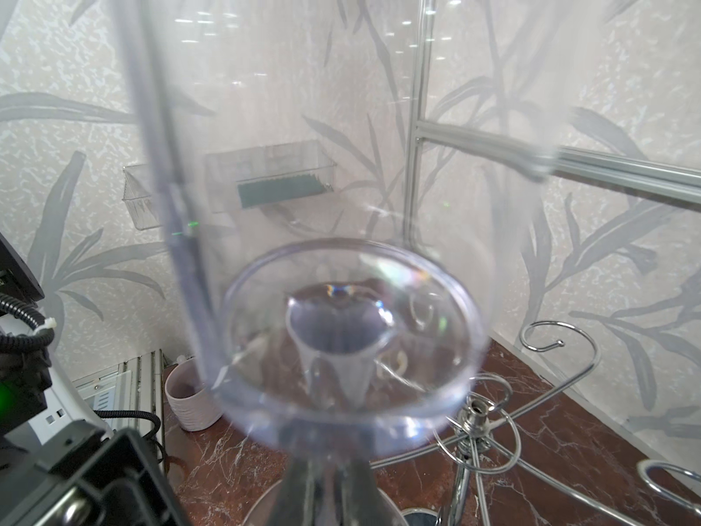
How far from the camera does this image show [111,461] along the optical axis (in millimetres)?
90

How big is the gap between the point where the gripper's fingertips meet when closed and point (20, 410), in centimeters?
20.9

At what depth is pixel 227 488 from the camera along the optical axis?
46.1 centimetres

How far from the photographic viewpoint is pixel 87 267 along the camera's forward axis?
544mm

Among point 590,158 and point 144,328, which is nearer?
point 590,158

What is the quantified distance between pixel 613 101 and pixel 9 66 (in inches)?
34.78

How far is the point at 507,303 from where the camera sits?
2.354ft

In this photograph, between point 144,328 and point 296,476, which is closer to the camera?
point 296,476

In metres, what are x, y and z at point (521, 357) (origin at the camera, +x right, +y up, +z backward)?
(0.372, -0.195, -0.688)

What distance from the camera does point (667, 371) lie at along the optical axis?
50.6 cm

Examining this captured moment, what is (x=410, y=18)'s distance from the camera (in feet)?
2.33

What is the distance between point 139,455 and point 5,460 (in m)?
0.08

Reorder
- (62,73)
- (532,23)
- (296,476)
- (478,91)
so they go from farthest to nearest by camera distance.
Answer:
(478,91), (532,23), (62,73), (296,476)

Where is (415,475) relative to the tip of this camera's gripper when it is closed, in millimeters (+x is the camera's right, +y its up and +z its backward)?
(112, -269, -391)

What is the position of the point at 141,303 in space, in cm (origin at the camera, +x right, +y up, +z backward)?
(-47.5, -8.6, -62.8)

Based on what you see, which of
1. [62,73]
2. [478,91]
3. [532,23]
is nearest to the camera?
[62,73]

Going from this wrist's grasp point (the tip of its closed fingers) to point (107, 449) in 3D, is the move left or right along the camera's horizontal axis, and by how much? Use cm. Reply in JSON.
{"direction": "left", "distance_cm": 7.1}

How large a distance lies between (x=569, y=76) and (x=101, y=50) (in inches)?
29.23

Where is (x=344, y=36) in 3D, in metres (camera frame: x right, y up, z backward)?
(-0.017, 0.470, -0.659)

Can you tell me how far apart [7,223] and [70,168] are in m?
0.14

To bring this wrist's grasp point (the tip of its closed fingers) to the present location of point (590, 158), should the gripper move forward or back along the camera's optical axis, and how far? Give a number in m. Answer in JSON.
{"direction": "forward", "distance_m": 0.397}

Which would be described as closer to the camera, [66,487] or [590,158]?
[66,487]

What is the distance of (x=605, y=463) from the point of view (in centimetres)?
50.9

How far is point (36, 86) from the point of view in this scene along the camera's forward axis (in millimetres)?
411

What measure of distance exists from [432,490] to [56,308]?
76.5cm

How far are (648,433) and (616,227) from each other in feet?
1.10

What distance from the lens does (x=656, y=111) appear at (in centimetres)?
43.6
